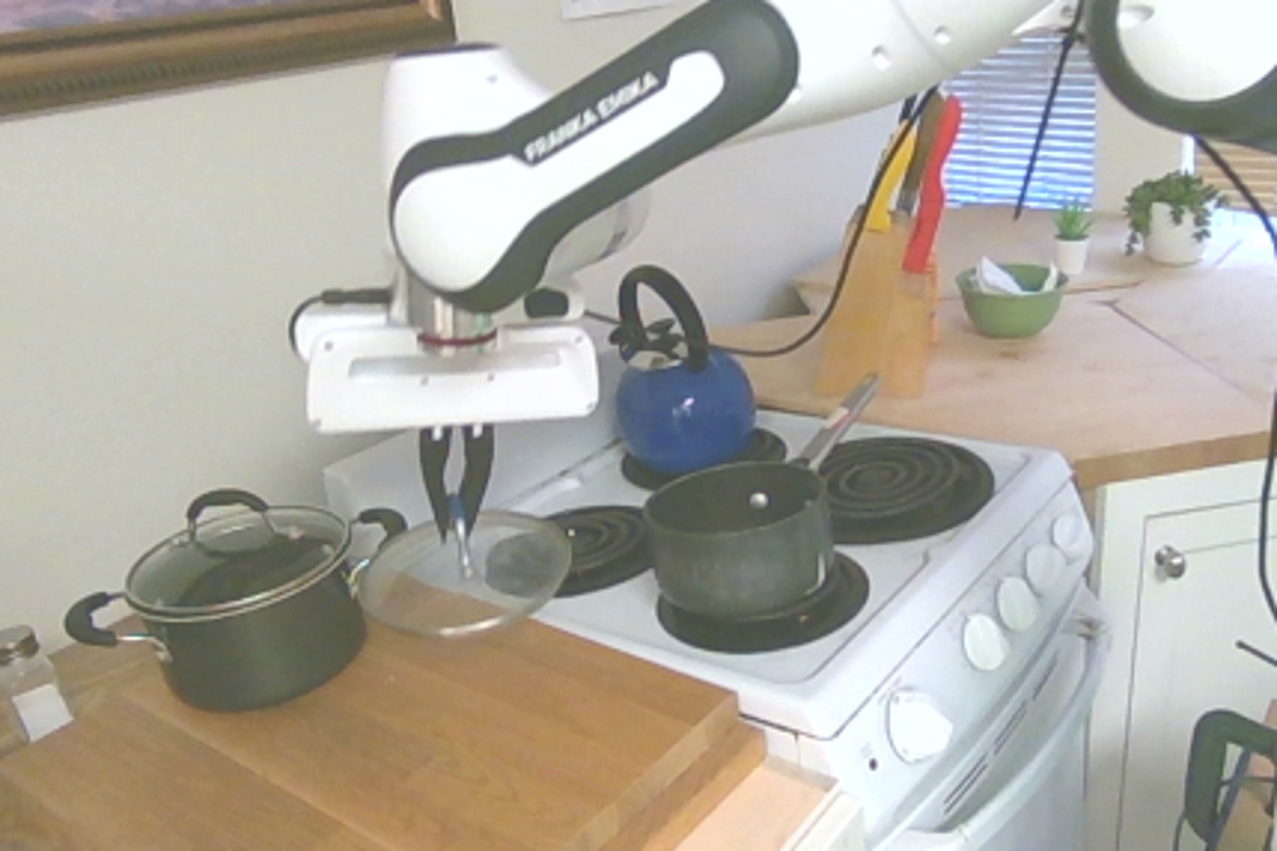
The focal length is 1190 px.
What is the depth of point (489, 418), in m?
0.847
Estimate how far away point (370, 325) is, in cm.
79.2
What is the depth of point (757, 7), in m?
0.576
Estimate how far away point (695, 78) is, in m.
0.587
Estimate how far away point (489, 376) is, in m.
0.832
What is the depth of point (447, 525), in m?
0.878
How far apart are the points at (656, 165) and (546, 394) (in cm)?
28.3
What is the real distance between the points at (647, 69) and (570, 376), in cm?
30.3
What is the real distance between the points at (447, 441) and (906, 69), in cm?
42.9
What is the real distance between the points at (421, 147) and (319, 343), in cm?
19.4
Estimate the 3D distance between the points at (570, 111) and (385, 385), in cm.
28.7
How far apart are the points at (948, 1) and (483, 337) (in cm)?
39.1
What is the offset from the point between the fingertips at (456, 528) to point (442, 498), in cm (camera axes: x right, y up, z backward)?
-0.4, 2.3, 2.6
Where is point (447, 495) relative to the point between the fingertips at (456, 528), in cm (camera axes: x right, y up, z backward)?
0.0, 2.6, 2.6
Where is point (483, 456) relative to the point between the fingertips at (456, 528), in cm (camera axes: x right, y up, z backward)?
2.7, 5.4, 3.0
